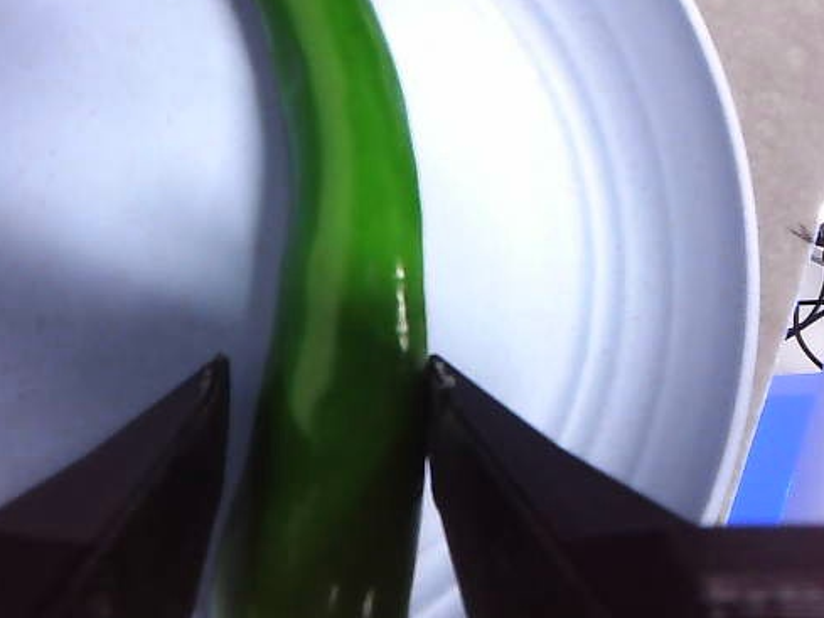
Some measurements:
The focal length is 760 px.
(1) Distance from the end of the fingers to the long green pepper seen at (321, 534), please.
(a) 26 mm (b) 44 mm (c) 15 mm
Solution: (a) 26 mm
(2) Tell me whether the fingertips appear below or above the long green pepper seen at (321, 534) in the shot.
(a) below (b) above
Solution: (b) above
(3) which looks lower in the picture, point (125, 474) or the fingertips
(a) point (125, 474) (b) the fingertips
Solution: (a) point (125, 474)
